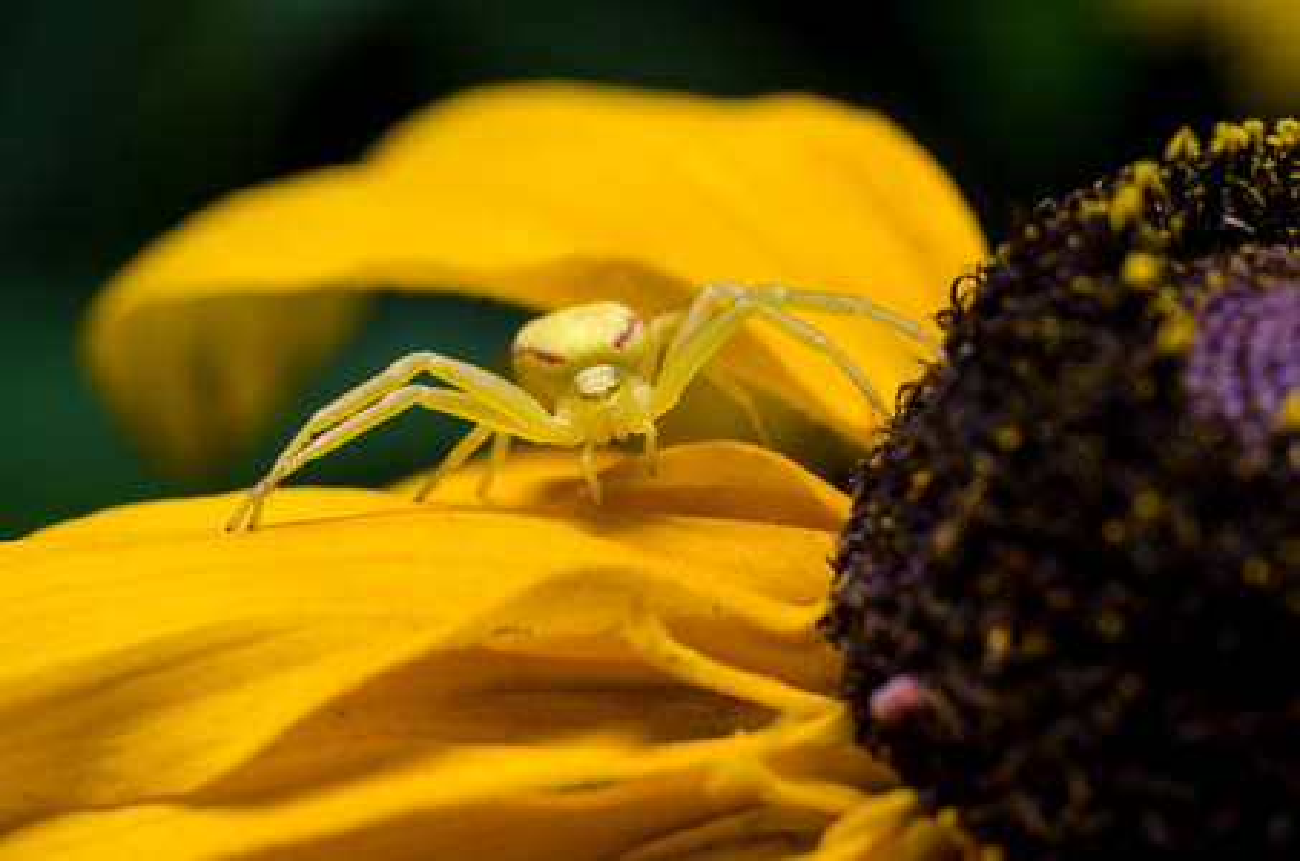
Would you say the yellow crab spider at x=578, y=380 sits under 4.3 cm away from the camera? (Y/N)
N

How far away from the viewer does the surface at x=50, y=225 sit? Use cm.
8.1

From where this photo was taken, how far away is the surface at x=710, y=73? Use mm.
85

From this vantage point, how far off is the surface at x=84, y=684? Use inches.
2.1

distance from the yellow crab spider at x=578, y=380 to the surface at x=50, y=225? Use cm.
2.2

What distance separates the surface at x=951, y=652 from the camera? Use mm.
51

